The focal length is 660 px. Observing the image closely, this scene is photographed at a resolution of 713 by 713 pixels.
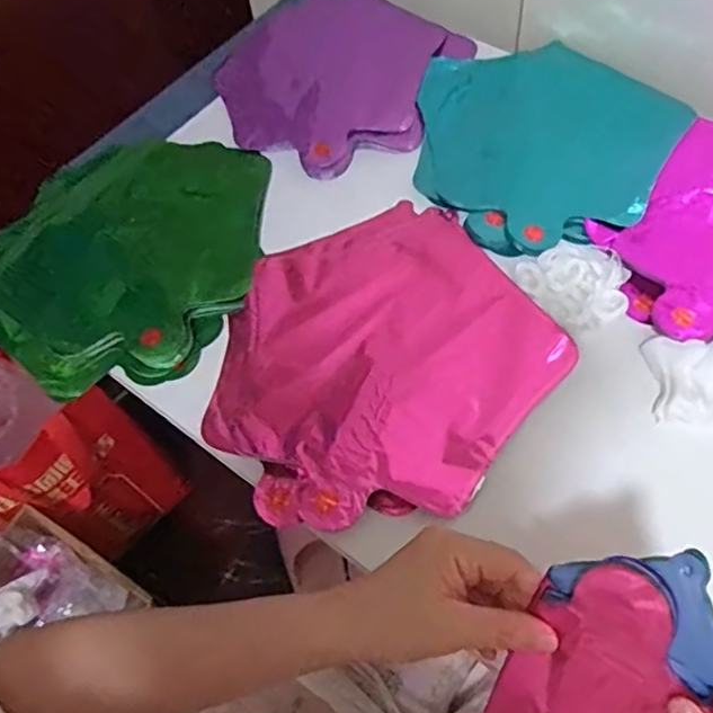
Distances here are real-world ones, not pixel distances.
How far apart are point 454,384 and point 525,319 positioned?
79 mm

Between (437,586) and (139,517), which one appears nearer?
(437,586)

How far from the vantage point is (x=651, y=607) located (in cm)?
27.9

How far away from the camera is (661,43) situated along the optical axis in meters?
0.633

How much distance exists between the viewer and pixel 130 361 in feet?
1.647

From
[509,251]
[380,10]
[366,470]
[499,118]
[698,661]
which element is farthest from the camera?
[380,10]

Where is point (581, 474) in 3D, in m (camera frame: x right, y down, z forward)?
(0.146, 0.077, 0.428)

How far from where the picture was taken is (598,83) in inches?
25.28

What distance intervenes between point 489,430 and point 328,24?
49.6 centimetres

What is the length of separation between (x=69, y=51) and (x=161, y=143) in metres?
0.442

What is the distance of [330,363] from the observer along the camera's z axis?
0.479 m

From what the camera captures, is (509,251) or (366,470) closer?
(366,470)

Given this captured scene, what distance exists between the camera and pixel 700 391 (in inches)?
17.40

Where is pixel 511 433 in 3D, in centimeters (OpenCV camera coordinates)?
(10.5, 5.2, 44.6)

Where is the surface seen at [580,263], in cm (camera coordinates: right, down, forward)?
(16.7, -6.9, 49.9)

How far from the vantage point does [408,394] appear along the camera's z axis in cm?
45.6

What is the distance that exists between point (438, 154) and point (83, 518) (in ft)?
2.631

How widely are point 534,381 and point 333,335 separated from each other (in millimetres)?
148

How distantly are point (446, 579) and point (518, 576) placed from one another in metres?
0.038

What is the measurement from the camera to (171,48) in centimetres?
106.4

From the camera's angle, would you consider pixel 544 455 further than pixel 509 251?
No

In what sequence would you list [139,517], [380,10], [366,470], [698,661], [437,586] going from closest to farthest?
[698,661] < [437,586] < [366,470] < [380,10] < [139,517]

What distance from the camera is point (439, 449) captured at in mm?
435
